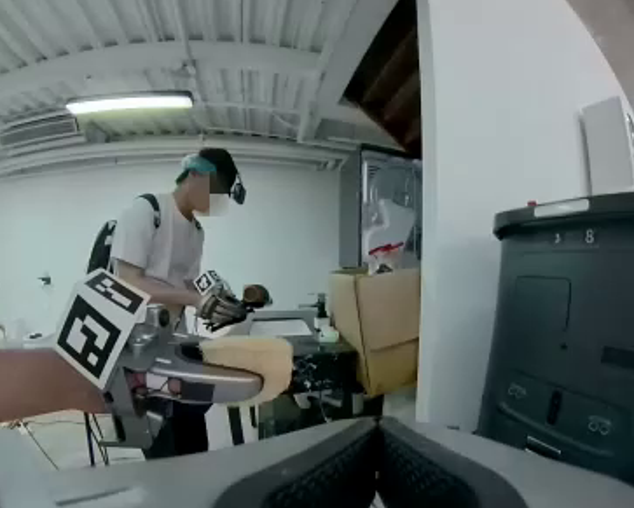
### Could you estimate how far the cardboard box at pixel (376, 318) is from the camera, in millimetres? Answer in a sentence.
From the lens, the cardboard box at pixel (376, 318) is about 876 millimetres away.

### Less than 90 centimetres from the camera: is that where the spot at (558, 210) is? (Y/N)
Y

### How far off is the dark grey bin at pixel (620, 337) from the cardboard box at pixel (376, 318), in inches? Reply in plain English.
Straight-line distance, the cardboard box at pixel (376, 318) to the dark grey bin at pixel (620, 337): 27.9 inches.

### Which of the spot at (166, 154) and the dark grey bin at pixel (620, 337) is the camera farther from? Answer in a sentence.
Between the spot at (166, 154) and the dark grey bin at pixel (620, 337), the more distant from the lens is the spot at (166, 154).

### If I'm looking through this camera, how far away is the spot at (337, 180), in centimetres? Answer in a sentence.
Seen from the camera, the spot at (337, 180) lies at a depth of 366.4 centimetres.

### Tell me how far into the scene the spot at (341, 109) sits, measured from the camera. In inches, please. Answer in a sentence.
The camera is separated from the spot at (341, 109) by 95.1 inches.

